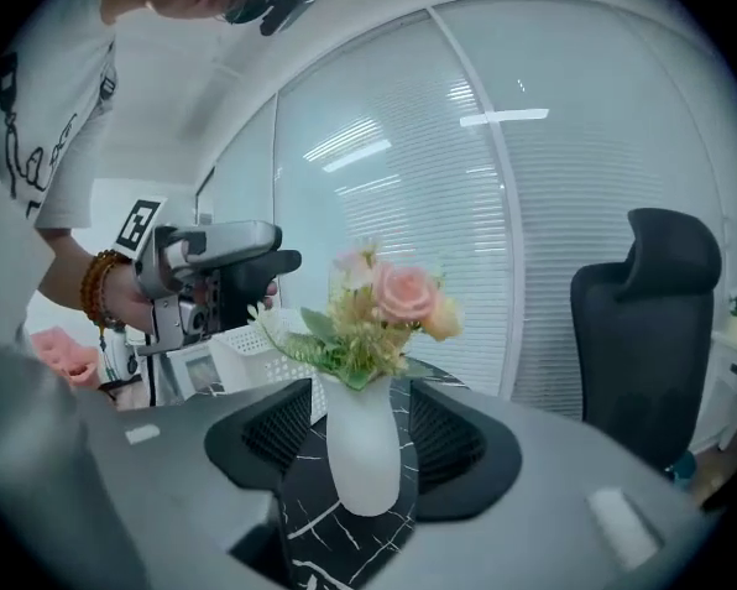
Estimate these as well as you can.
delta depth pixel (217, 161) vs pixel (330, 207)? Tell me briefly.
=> Something like 63cm.
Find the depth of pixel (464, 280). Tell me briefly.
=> Around 58cm.
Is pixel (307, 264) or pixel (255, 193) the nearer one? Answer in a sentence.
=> The nearer one is pixel (307, 264).
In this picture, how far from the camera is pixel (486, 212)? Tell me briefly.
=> About 50cm from the camera.
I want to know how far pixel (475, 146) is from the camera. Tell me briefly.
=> Around 47cm.
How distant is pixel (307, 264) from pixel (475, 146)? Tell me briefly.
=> Estimated: 86cm.
